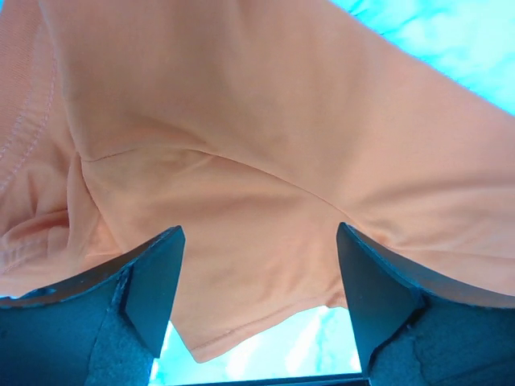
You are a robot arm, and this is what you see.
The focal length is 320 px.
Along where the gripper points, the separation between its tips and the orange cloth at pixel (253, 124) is 8 centimeters.
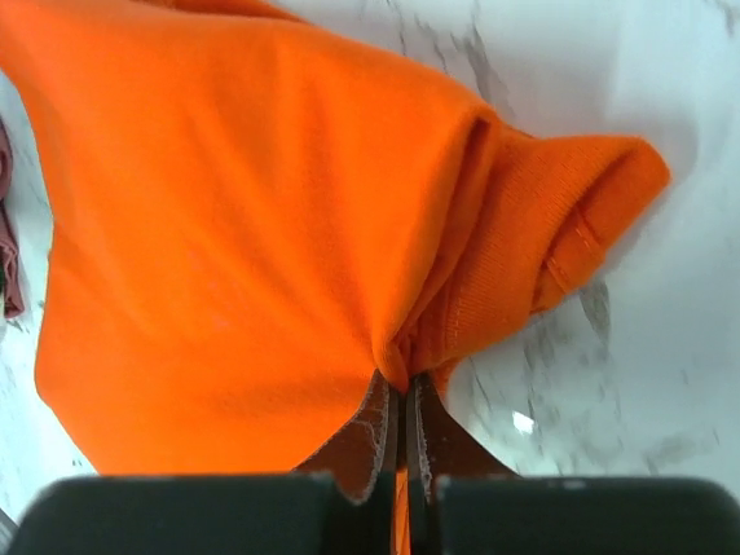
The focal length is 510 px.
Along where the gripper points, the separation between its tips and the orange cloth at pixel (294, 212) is 3 centimeters.
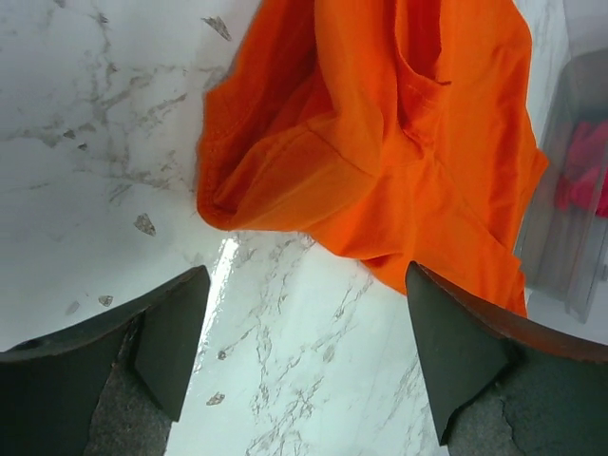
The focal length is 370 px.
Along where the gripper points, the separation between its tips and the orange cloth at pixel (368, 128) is 5 centimeters.
